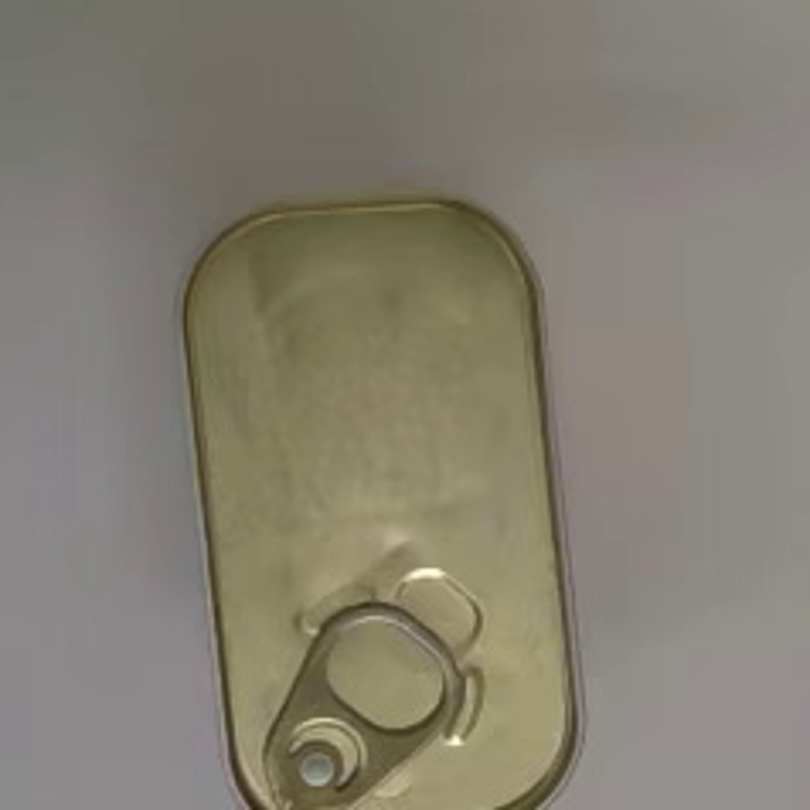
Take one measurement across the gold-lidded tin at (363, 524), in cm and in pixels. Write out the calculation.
True span ≈ 5.4 cm
Edges: (210, 539), (556, 506)
Apparent span = √((556 − 210)² + (539 − 506)²) = 348 px
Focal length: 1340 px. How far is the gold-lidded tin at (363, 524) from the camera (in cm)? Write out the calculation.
Depth = focal length × true span / apparent span = 1340 × 5.4 / 348 = 20.8 cm
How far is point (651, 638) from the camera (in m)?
0.261
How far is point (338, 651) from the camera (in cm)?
20.7
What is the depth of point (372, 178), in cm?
25.3
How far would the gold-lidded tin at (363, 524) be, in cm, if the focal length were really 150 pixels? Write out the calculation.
Depth = focal length × true span / apparent span = 150 × 5.4 / 348 = 2.3 cm
